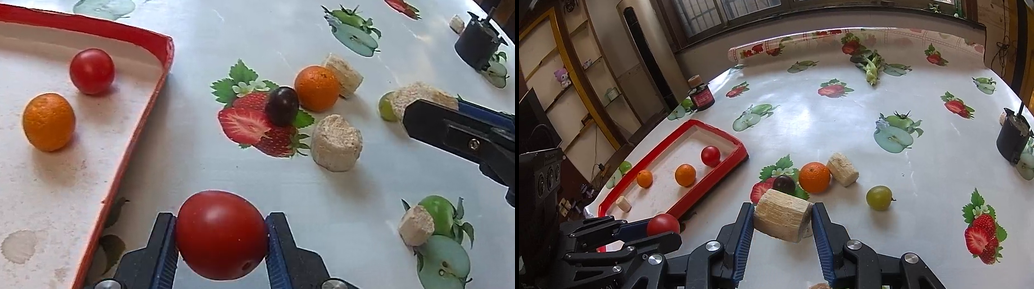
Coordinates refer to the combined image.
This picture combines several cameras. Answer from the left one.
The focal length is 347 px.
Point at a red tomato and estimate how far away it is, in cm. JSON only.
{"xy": [221, 234], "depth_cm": 10.3}
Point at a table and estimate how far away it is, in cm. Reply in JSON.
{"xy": [237, 24], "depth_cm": 32.3}
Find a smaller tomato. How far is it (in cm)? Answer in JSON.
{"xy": [91, 70], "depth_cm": 21.7}
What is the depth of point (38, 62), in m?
0.246
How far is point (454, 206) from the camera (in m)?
0.236
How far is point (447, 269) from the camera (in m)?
0.199
